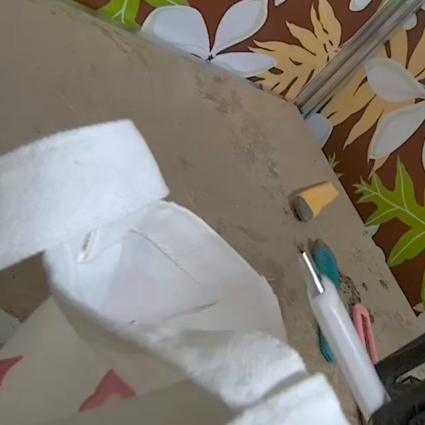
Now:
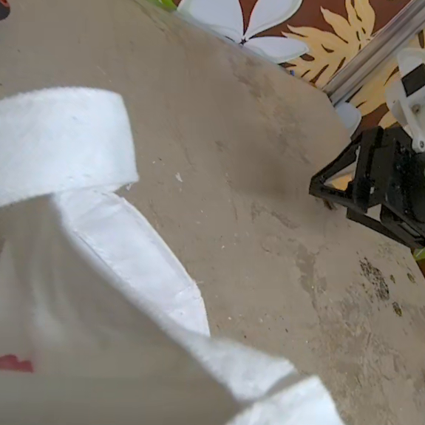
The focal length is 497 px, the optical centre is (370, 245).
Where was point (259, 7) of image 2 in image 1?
[224, 24]
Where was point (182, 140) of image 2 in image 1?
hidden
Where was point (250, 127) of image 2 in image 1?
[216, 143]
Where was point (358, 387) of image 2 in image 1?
hidden
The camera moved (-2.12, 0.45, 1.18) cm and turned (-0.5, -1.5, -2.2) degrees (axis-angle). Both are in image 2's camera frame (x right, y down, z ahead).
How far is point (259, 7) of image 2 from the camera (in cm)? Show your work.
Match in image 1: (224, 24)
Lens distortion: small, but non-square pixels can throw off triangulation
Depth ≈ 67.3 cm
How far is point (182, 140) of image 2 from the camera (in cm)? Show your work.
Match in image 1: hidden, so can't triangulate
Depth ≈ 45.1 cm
